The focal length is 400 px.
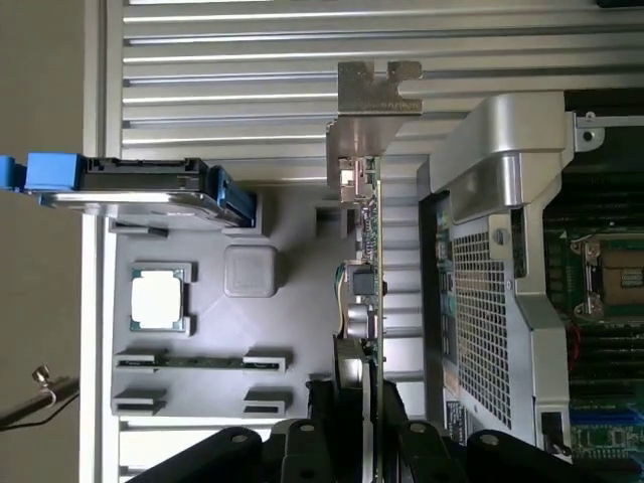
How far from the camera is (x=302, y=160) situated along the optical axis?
1.217 feet

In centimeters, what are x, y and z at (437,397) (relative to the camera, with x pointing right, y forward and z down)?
(10.0, 34.0, 13.1)

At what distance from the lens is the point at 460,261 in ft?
0.954

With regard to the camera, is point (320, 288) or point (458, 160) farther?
point (320, 288)

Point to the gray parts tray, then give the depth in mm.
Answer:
(293, 332), 357 mm

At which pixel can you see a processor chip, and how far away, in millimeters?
[160, 299], 343 millimeters

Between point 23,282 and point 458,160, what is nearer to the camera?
point 458,160

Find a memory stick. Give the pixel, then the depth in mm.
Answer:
[201, 361], 343 mm

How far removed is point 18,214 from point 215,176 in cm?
143.5

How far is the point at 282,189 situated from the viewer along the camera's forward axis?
1.197 feet

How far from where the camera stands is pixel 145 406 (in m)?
0.329

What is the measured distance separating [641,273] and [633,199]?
0.064 meters

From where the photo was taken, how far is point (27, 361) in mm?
1280

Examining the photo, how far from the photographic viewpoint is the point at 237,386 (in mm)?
352

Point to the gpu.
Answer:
[369,283]

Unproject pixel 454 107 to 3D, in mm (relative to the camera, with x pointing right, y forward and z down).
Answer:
(125, 370, -131)

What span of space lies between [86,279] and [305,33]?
311mm

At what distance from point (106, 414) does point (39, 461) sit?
1.256 meters

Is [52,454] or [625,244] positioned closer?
[625,244]

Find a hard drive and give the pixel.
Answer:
(152, 191)

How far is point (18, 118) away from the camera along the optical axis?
4.296ft

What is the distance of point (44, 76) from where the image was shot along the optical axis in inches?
51.54
